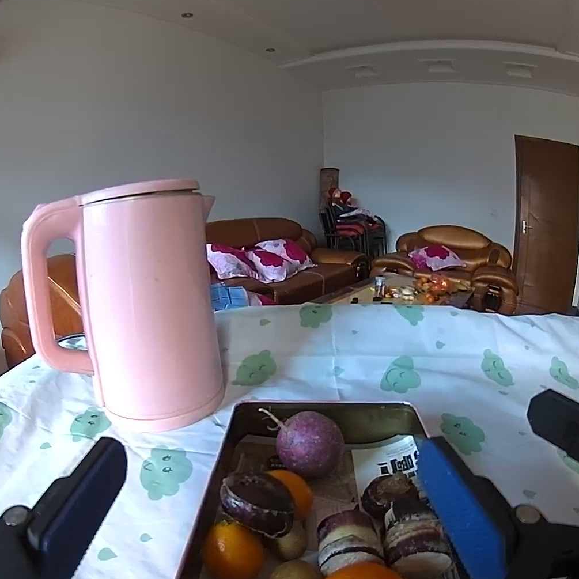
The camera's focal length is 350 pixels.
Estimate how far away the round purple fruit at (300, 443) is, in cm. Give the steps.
True span ≈ 5.0 cm
Opposite edges: (276, 443), (344, 445)
Span in pixels = √((344 - 276)² + (445 - 443)²) = 68 px
Distance = focal length × true span / span in pixels = 350 × 5.0 / 68 = 25.7 cm
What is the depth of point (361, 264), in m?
3.56
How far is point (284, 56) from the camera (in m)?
3.04
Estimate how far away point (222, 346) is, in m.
0.45
